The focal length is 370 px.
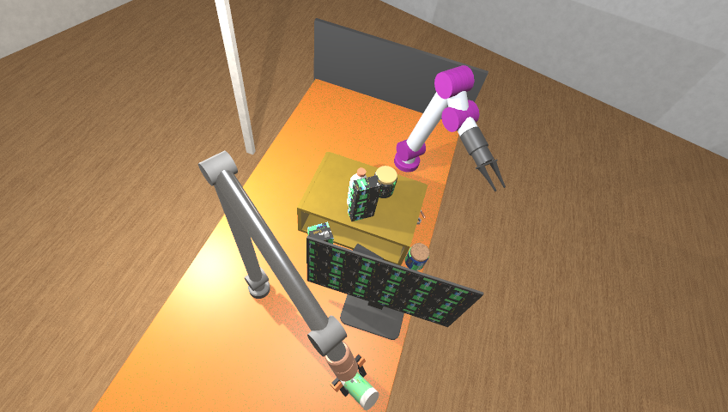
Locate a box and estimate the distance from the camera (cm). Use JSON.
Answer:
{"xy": [364, 197], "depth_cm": 125.3}

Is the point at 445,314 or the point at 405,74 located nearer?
the point at 445,314

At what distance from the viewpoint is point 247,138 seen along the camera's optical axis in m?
2.65

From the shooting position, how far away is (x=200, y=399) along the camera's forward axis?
114.6 centimetres

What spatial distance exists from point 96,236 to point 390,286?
2063mm

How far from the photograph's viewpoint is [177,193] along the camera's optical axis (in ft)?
8.28

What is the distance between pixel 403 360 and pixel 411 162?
1139 millimetres

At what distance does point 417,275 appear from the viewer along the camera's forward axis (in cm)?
104.2

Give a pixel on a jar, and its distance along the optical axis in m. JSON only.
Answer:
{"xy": [386, 180], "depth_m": 1.357}

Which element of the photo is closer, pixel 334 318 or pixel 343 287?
pixel 334 318

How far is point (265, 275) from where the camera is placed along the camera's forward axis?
126.4cm

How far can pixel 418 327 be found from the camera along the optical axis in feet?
7.28

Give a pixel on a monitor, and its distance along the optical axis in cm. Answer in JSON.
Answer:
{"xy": [384, 290], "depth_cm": 119.2}

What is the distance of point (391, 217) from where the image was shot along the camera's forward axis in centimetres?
139.4

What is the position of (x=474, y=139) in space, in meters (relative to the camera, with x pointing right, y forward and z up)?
(0.389, 1.314, 0.235)

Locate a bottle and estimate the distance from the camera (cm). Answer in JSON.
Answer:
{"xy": [361, 391], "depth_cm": 88.0}

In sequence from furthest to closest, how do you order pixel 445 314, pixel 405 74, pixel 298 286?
pixel 405 74 → pixel 445 314 → pixel 298 286

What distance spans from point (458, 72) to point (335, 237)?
2.497ft

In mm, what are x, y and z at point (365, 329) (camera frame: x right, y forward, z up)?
(5, 1315, -435)

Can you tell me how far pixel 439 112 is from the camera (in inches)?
55.23

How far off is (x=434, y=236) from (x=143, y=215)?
1.93 meters
